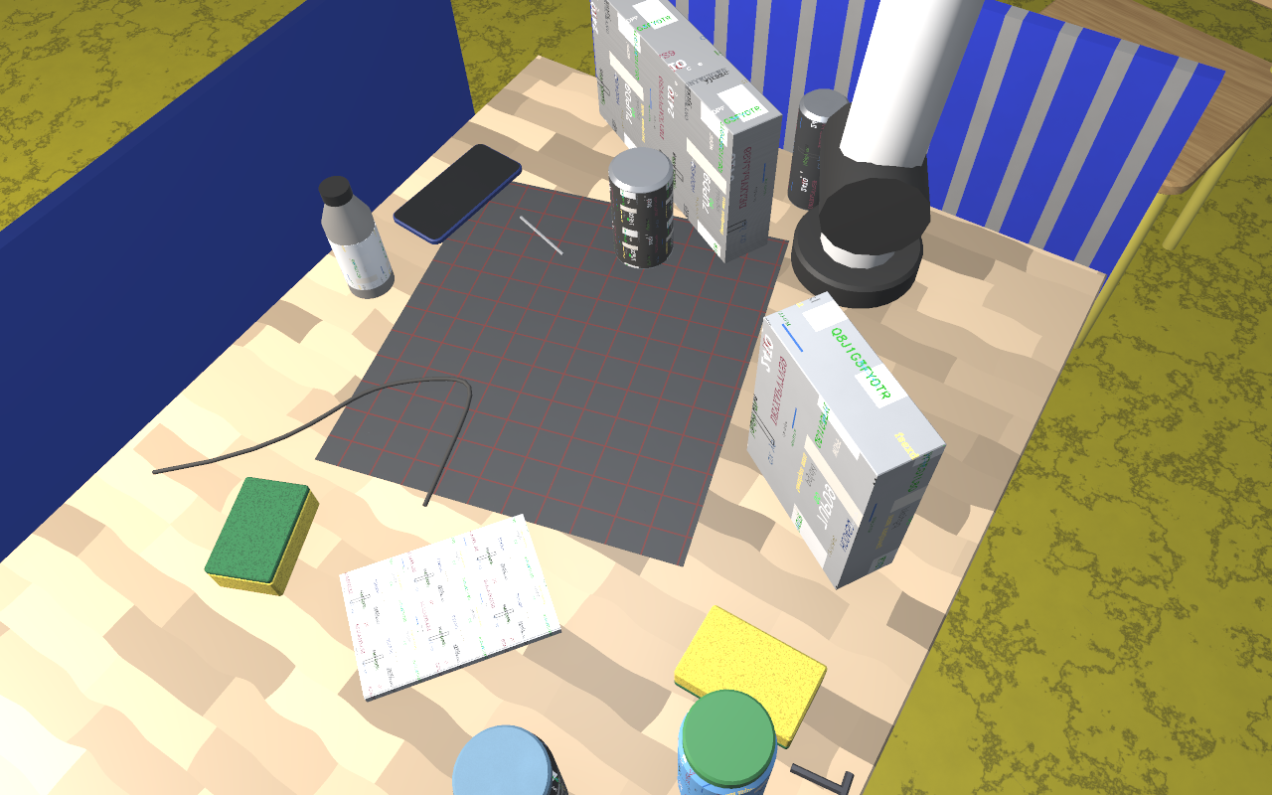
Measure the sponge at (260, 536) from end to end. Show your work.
Real size ≈ 10.1 cm
Endpoints: (240, 588), (283, 482)
Size in pixels = √((283 − 240)² + (588 − 482)²) = 114 px
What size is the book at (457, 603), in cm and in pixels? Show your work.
Real size ≈ 17.0 cm
Endpoints: (352, 639), (542, 575)
Size in pixels = √((542 − 352)² + (639 − 575)²) = 200 px
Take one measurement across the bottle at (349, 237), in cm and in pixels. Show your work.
Real size ≈ 5.0 cm
Endpoints: (331, 246), (376, 227)
Size in pixels = √((376 − 331)² + (246 − 227)²) = 49 px
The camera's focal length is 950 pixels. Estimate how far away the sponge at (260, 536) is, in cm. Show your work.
Distance = focal length × real size ÷ size in pixels = 950 × 10.1 ÷ 114 = 84.2 cm
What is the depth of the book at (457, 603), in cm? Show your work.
Distance = focal length × real size ÷ size in pixels = 950 × 17.0 ÷ 200 = 80.8 cm
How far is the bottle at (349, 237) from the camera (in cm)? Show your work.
Distance = focal length × real size ÷ size in pixels = 950 × 5.0 ÷ 49 = 96.9 cm
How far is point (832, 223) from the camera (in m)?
0.92
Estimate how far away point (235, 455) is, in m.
0.93
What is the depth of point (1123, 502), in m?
1.77
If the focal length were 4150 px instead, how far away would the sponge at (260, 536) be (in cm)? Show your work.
Distance = focal length × real size ÷ size in pixels = 4150 × 10.1 ÷ 114 = 367.7 cm
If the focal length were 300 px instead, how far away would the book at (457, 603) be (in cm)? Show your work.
Distance = focal length × real size ÷ size in pixels = 300 × 17.0 ÷ 200 = 25.5 cm
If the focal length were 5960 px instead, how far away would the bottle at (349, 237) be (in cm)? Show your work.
Distance = focal length × real size ÷ size in pixels = 5960 × 5.0 ÷ 49 = 608.2 cm
